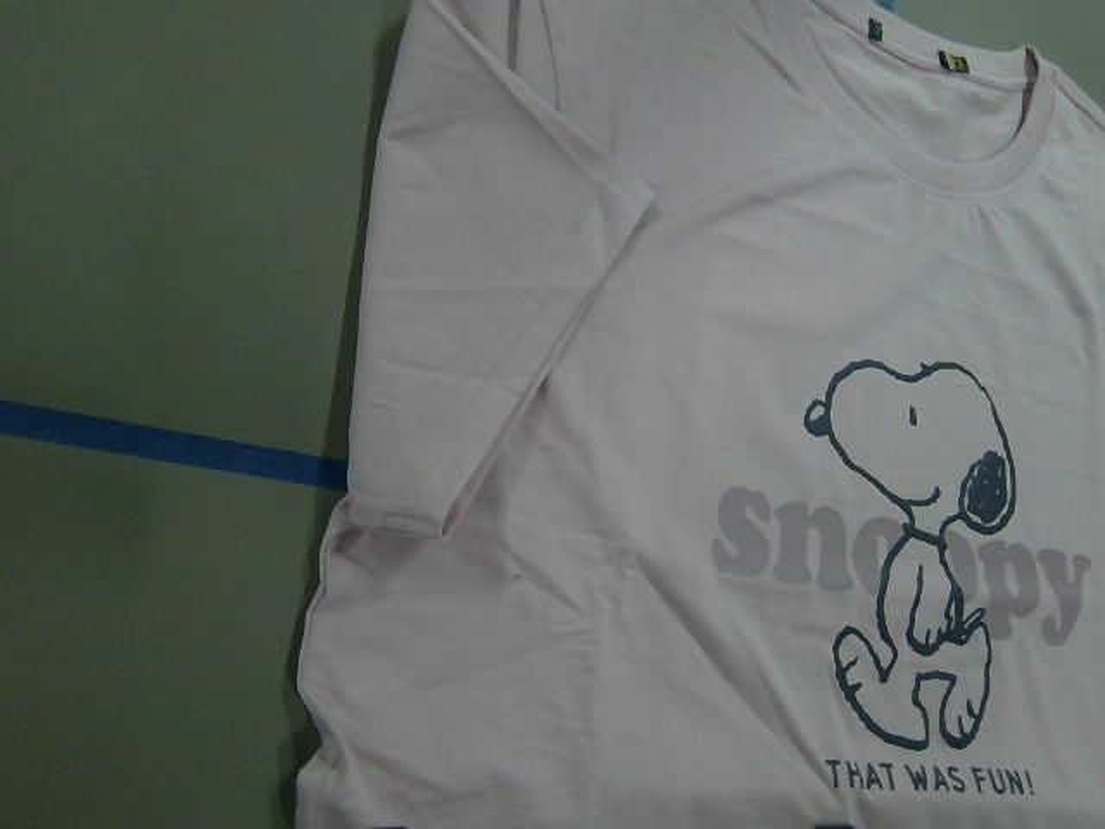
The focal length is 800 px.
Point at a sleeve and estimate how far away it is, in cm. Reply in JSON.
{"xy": [501, 211], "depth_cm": 31.0}
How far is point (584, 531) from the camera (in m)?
0.298
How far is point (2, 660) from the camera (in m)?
0.228
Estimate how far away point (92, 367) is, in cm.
25.0
